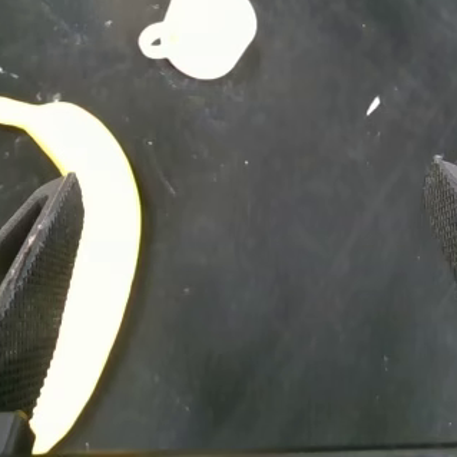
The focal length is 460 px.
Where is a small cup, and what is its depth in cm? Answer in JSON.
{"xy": [204, 35], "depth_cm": 27.9}
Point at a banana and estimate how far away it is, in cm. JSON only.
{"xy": [63, 128], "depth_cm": 24.5}
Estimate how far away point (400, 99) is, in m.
0.369
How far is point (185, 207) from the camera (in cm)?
27.9
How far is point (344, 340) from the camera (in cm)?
28.5
